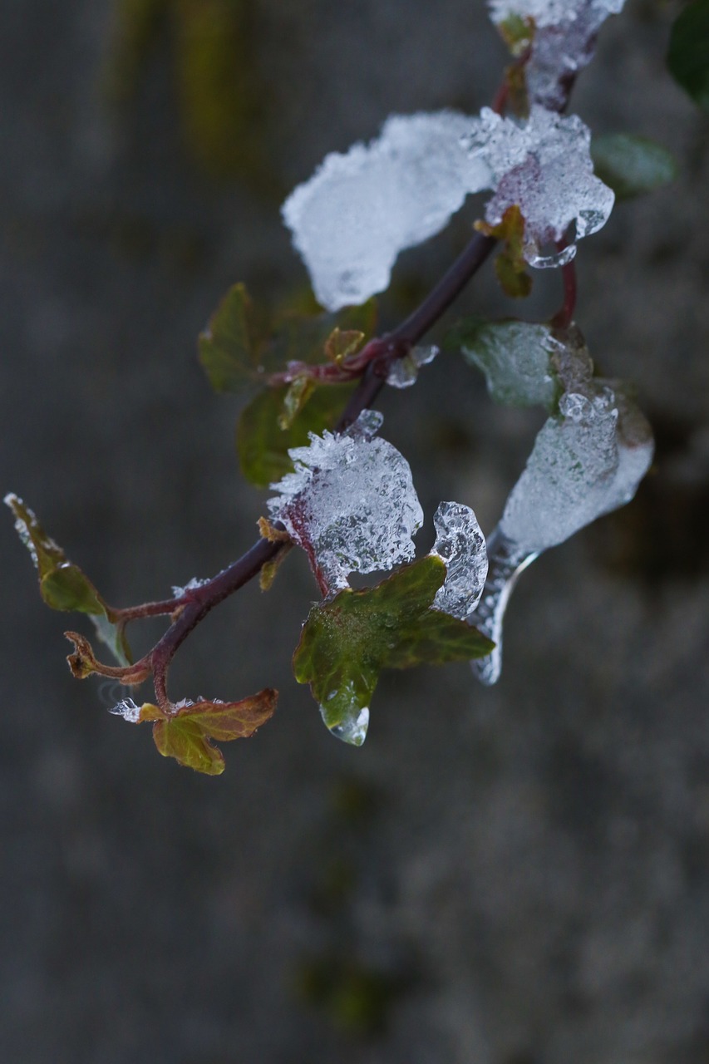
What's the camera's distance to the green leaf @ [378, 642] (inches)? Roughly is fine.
The distance from the camera to the green leaf @ [378, 642] is 8 in.

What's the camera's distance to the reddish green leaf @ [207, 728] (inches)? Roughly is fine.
The distance from the camera to the reddish green leaf @ [207, 728] is 8 in.

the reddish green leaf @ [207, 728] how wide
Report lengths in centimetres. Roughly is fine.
A grasp on the reddish green leaf @ [207, 728] requires a jaw opening of about 1 cm.

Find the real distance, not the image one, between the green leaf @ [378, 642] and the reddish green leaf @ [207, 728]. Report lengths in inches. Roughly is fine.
A string stretched from the green leaf @ [378, 642] to the reddish green leaf @ [207, 728] would measure 1 in.

